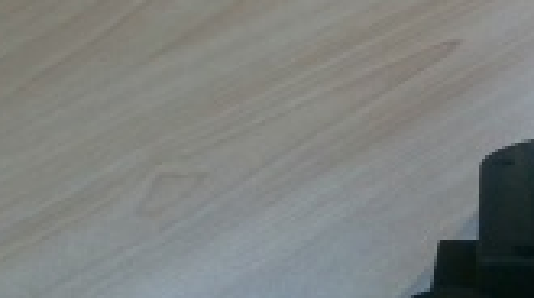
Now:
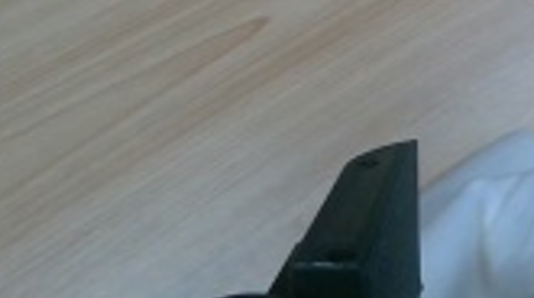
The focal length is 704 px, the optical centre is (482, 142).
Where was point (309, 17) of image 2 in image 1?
[493, 42]
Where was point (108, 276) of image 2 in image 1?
[343, 238]
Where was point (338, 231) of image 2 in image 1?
on the gripper
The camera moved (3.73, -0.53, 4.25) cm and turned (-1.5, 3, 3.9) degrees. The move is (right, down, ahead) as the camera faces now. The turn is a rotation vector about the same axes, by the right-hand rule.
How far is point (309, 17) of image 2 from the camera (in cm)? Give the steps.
In image 1: (493, 42)
Lens distortion: small
With the camera's turn undone = (493, 42) rotated by (1.5, -3, -3.9) degrees = (449, 24)
Disparity in x = 449 − 309 = 140 px
Pixels from centre = 449 − 482 = -33 px
Depth = (focal length × move right − pixels from centre × move ahead) ÷ disparity = (704 × 3.73 − (-33) × 4.25) ÷ 140 = (2625.92 − (-140.25)) ÷ 140 = 2766.17 ÷ 140 = 19.8 cm
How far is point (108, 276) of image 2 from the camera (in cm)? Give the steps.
In image 1: (343, 238)
Lens distortion: small
With the camera's turn undone = (343, 238) rotated by (1.5, -3, -3.9) degrees = (311, 231)
Disparity in x = 311 − 108 = 203 px
Pixels from centre = 311 − 482 = -171 px
Depth = (focal length × move right − pixels from centre × move ahead) ÷ disparity = (704 × 3.73 − (-171) × 4.25) ÷ 203 = (2625.92 − (-726.75)) ÷ 203 = 3352.67 ÷ 203 = 16.5 cm
